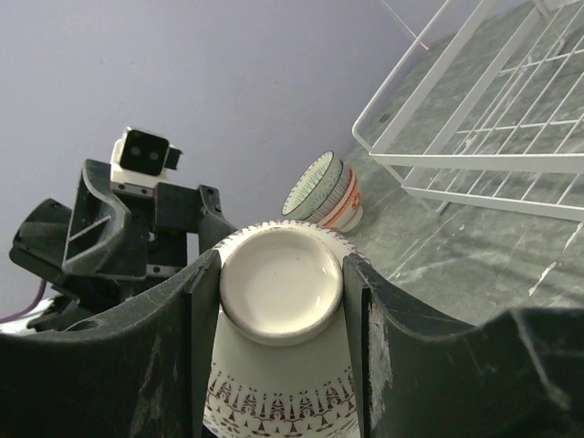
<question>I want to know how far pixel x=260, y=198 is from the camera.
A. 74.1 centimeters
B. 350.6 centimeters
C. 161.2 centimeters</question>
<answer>A.</answer>
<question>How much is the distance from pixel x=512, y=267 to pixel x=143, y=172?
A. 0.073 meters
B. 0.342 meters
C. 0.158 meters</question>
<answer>B.</answer>
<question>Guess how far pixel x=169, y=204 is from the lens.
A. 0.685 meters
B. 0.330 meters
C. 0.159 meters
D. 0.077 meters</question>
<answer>B.</answer>
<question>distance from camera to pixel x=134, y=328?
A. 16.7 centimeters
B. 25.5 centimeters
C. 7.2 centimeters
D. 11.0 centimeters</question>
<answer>C.</answer>
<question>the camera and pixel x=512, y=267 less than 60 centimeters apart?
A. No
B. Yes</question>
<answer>B.</answer>
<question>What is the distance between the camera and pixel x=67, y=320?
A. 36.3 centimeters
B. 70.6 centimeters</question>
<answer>A.</answer>
